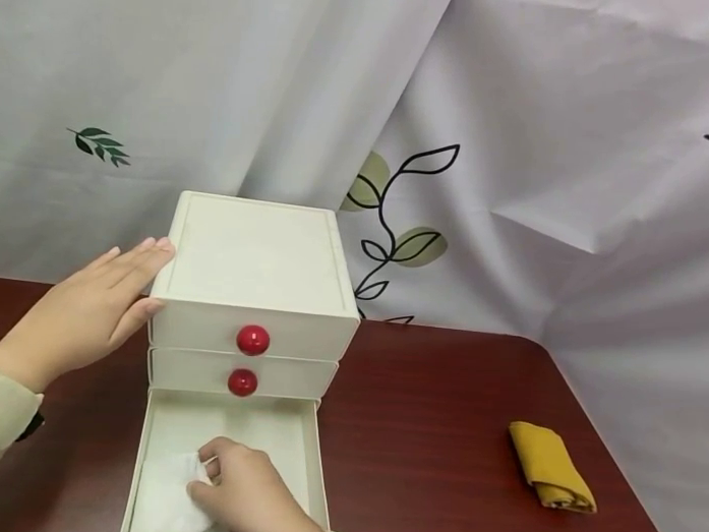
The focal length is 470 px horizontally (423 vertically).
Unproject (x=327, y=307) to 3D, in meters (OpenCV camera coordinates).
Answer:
(-0.025, 0.042, 0.431)

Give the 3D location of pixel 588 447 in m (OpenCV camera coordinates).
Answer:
(0.306, 0.266, 0.656)

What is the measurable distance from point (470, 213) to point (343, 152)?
0.684 feet

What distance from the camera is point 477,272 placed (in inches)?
28.63

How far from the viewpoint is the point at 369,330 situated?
0.75 meters

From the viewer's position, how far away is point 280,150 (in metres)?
0.53

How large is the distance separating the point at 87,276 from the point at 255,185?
0.24 metres

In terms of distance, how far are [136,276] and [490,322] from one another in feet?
1.91

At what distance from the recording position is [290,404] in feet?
1.86

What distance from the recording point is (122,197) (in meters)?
0.54

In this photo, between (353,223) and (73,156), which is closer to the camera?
(73,156)

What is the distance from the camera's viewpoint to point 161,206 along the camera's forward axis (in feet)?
1.87

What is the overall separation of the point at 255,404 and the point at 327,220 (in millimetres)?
263

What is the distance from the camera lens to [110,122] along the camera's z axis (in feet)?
1.54

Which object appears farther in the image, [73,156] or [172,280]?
[73,156]

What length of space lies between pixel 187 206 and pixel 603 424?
63.0cm

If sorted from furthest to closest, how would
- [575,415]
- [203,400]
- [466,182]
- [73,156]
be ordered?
[575,415]
[466,182]
[203,400]
[73,156]

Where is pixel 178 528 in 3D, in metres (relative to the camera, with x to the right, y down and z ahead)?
(-0.155, 0.259, 0.383)

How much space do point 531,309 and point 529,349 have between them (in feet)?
0.30

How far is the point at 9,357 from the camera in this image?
31.9cm

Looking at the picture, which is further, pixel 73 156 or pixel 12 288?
pixel 12 288

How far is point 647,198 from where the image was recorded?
56.7 centimetres

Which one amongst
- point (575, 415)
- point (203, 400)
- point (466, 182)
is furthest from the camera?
point (575, 415)
